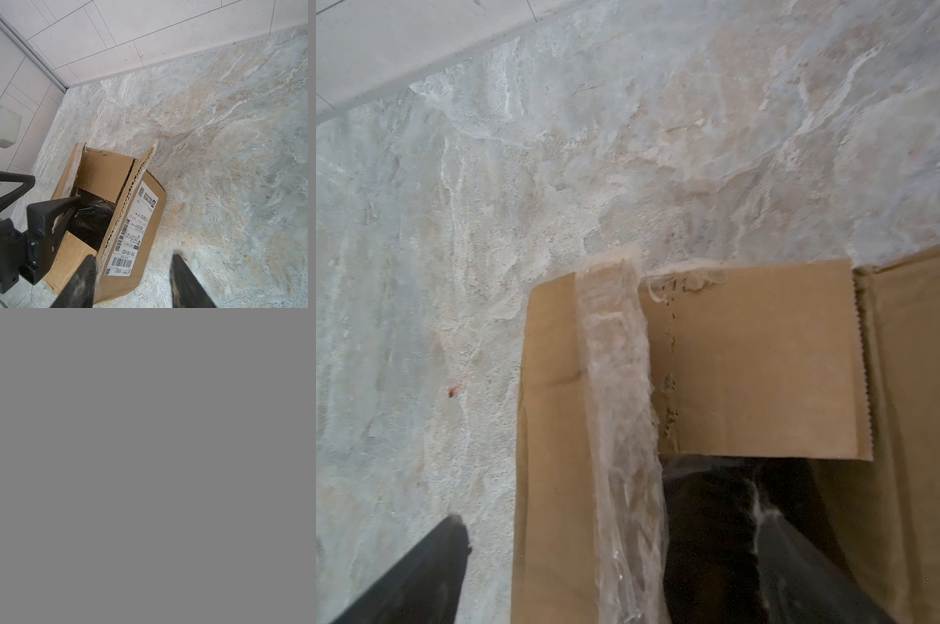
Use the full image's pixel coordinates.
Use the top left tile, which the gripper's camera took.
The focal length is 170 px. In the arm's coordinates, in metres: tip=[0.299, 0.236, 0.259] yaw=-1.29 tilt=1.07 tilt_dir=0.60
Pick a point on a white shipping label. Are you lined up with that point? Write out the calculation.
White shipping label: pixel (132, 234)
Spot straight below the gripper: (201, 268)
Gap right in the picture ~ -0.075 m
Gap up in the picture ~ 0.042 m
Picture right, in the arm's axes = (cos(yaw), sin(yaw)) = (cos(-1.29), sin(-1.29)) = (0.277, -0.961)
Picture up, in the arm's axes = (-sin(yaw), cos(yaw)) = (0.961, 0.277)
Move = gap right * picture right + gap up * picture up = -0.075 * (0.277, -0.961) + 0.042 * (0.961, 0.277) = (0.020, 0.084) m
Goal = tip + move = (0.299, 0.236) + (0.020, 0.084) = (0.319, 0.320) m
Length of the move = sqrt(0.020**2 + 0.084**2) = 0.086 m
Lined up (within 0.02 m)? 0.086 >= 0.02, so no
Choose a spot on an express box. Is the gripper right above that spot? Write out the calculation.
Express box: pixel (102, 171)
Spot straight below the gripper: (201, 268)
Gap right in the picture ~ -0.089 m
Gap up in the picture ~ 0.116 m
Picture right, in the arm's axes = (cos(yaw), sin(yaw)) = (cos(-1.29), sin(-1.29)) = (0.277, -0.961)
Picture up, in the arm's axes = (-sin(yaw), cos(yaw)) = (0.961, 0.277)
Move = gap right * picture right + gap up * picture up = -0.089 * (0.277, -0.961) + 0.116 * (0.961, 0.277) = (0.087, 0.118) m
Goal = tip + move = (0.299, 0.236) + (0.087, 0.118) = (0.386, 0.354) m
Length of the move = sqrt(0.087**2 + 0.118**2) = 0.147 m
Lined up (within 0.02 m)? 0.147 >= 0.02, so no
